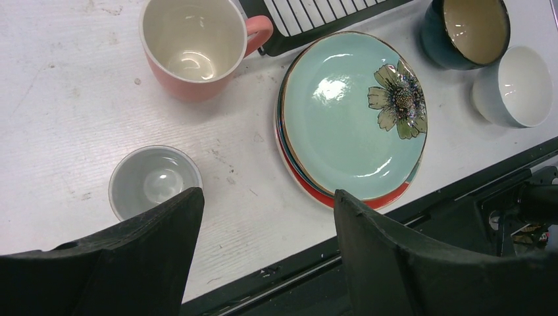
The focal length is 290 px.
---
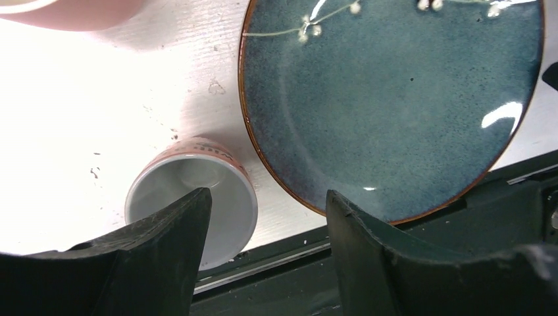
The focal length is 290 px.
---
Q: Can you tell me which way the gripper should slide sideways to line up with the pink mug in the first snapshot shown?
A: left
